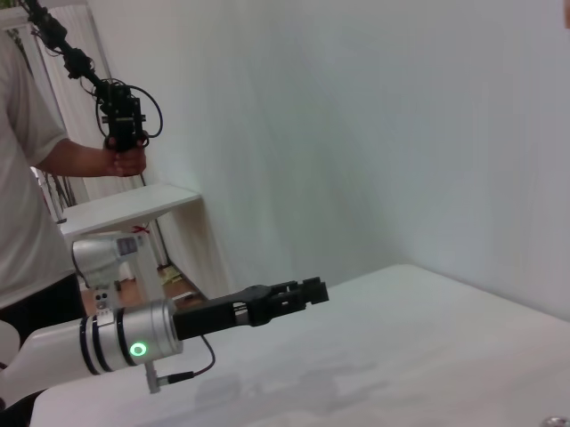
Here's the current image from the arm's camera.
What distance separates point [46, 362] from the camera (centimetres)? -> 51.8 cm.
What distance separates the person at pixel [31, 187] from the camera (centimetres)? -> 105.5 cm.
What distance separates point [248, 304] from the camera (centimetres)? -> 53.6 cm.
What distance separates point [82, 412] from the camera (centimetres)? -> 69.9 cm.
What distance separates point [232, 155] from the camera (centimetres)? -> 161.9 cm.
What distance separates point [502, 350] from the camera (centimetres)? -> 63.7 cm.
